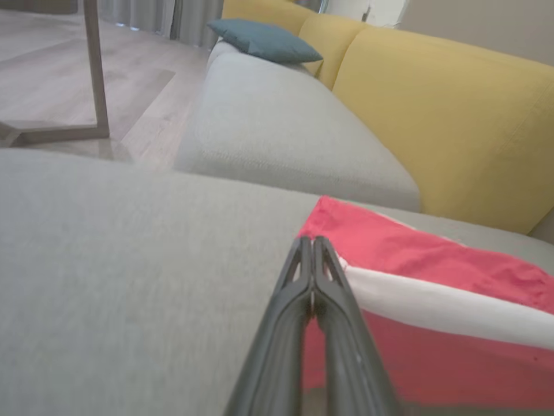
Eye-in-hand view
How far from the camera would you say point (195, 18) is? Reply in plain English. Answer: Depth: 3.103 m.
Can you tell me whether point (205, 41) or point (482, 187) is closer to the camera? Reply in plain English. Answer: It looks like point (482, 187) is nearer.
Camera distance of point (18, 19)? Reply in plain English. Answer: 2.163 m, roughly.
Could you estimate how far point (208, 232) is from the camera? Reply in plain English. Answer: Approximately 0.282 m.
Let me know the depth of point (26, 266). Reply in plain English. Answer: Close to 0.214 m.
